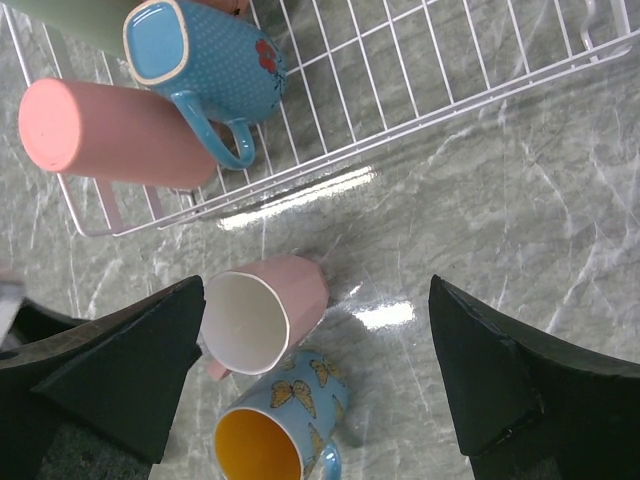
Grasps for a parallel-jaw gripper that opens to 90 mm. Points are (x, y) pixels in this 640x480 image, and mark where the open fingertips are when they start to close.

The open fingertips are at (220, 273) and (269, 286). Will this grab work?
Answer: No

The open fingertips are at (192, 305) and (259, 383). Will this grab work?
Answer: No

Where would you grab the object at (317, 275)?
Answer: [[239, 256], [309, 343]]

